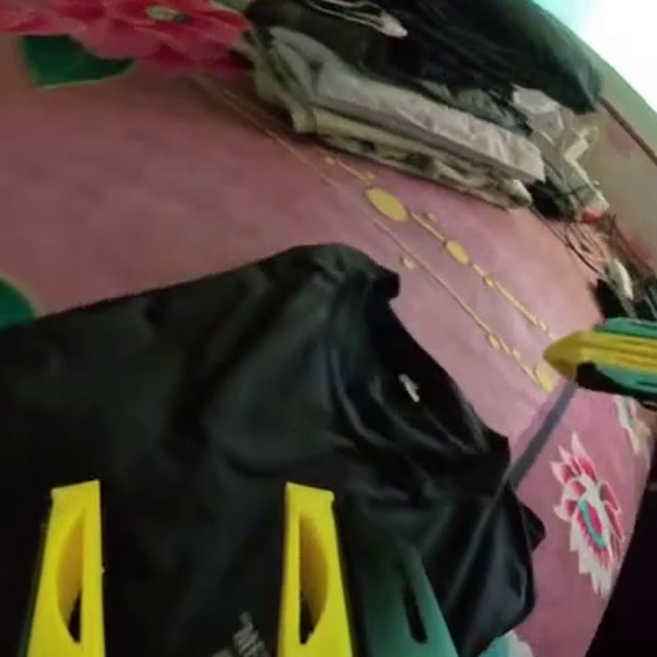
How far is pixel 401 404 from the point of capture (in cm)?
33.6

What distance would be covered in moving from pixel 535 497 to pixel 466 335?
16.4cm

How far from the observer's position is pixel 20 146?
34.6cm

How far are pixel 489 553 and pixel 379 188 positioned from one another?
407 millimetres

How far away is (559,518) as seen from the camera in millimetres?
402

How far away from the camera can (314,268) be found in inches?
14.05

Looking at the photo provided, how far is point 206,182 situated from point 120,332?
8.09 inches

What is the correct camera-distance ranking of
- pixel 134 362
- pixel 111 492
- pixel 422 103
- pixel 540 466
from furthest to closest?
pixel 422 103 > pixel 540 466 > pixel 134 362 > pixel 111 492

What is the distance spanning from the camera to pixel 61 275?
27.9 centimetres

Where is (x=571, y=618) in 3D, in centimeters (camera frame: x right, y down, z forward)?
(24.4, 23.6, 35.0)

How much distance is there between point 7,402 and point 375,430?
0.747 ft

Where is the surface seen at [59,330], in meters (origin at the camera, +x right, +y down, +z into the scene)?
(-0.151, -0.006, 0.238)

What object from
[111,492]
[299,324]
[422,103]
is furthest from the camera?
[422,103]

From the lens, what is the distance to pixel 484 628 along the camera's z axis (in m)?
0.262

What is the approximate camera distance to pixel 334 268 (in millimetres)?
368

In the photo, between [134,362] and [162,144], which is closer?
[134,362]

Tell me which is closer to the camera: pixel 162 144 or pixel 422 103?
pixel 162 144

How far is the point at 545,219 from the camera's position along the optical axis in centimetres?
82.3

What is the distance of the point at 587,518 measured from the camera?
0.433 meters

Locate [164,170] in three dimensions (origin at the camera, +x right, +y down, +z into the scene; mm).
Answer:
(-136, -148, 400)

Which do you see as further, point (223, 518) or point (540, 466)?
point (540, 466)

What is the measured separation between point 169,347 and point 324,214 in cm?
24.6

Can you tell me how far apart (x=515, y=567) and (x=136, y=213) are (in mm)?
393
